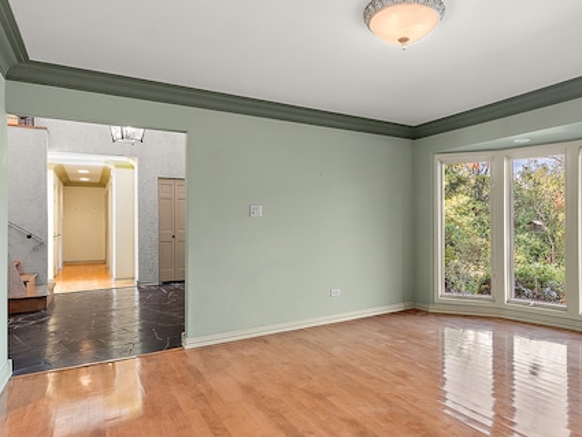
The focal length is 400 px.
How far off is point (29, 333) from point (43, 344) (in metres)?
0.60

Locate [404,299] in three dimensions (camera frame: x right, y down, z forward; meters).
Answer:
(1.69, 1.19, 5.63)

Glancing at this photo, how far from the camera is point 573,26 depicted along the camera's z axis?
2.54 meters

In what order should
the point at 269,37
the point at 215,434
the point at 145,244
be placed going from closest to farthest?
the point at 215,434 < the point at 269,37 < the point at 145,244

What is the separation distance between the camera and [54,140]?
26.2 ft

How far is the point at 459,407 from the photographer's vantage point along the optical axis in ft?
8.44

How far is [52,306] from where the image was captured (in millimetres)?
6565

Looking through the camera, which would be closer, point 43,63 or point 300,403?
point 300,403

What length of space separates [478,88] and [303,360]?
3215 mm

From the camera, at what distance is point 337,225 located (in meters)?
5.15

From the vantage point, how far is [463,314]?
5.12 metres

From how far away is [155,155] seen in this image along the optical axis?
345 inches

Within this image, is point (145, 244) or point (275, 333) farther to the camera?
point (145, 244)

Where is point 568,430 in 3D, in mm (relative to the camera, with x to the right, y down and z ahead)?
(1691, 1295, 2172)

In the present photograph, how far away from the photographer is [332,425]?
2.50 m

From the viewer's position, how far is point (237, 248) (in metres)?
4.52

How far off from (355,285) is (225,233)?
6.27 feet

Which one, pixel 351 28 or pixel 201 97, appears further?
pixel 201 97

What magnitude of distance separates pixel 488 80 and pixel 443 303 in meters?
3.07

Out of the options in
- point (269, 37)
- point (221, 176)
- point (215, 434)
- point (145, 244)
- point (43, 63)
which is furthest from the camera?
point (145, 244)

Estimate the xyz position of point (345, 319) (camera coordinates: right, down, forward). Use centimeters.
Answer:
(74, 133, 512)

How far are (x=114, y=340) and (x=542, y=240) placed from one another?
17.0 feet

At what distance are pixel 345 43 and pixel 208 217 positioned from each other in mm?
2291
